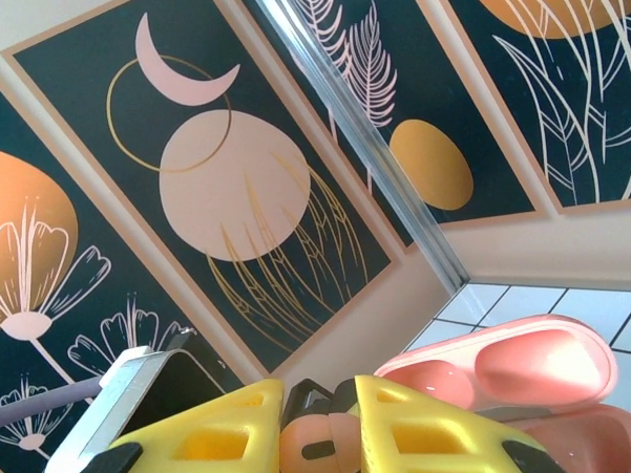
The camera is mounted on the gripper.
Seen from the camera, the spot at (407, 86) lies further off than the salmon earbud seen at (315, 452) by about 56.2 cm.
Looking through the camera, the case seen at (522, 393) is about 10.0 cm away.
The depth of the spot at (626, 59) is 40.8 cm.
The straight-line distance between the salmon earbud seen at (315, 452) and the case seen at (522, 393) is 5.4 cm.
